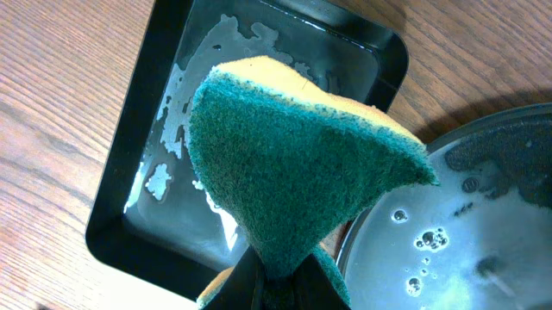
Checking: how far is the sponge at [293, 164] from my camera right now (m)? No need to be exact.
Somewhere near 0.07 m.
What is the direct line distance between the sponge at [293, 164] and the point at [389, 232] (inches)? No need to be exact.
~9 in
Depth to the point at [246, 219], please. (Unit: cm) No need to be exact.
It's about 7 cm away.
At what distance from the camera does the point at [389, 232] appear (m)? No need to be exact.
That's 0.26 m.
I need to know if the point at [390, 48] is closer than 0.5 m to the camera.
yes
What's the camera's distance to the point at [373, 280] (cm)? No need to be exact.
The depth is 28 cm.
